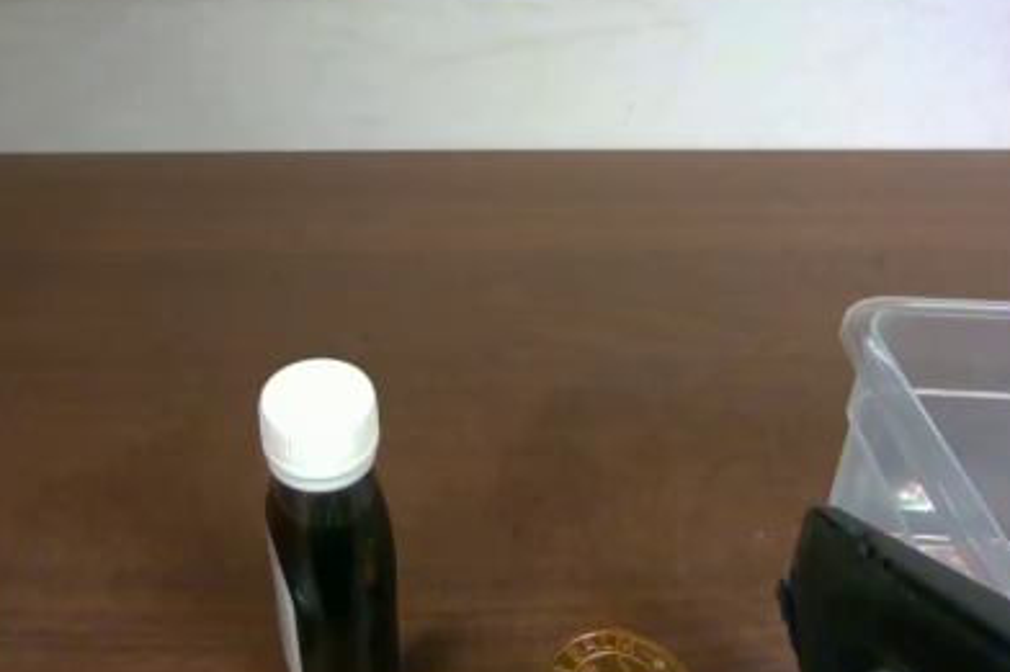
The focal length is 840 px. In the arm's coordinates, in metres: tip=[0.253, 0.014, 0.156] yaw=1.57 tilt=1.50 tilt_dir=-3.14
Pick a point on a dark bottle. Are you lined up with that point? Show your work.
Dark bottle: at (318, 405)
Going straight down, the gripper lands: below the image
Error right in the image ≈ -0.018 m
Error up in the image ≈ 0.097 m
Image right, in the arm's axes = (cos(yaw), sin(yaw)) = (cos(1.57), sin(1.57)) = (0.001, 1.000)
Image up, in the arm's axes = (-sin(yaw), cos(yaw)) = (-1.000, 0.001)
Move = error right × image right + error up × image up = -0.018 × (0.001, 1.000) + 0.097 × (-1.000, 0.001) = (-0.097, -0.018) m
New position = tip + move = (0.253, 0.014) + (-0.097, -0.018) = (0.156, -0.004) m
Length of the move = √((-0.097)² + (-0.018)²) = 0.099 m
Lined up (within 0.02 m)? 0.099 ≥ 0.02, so no
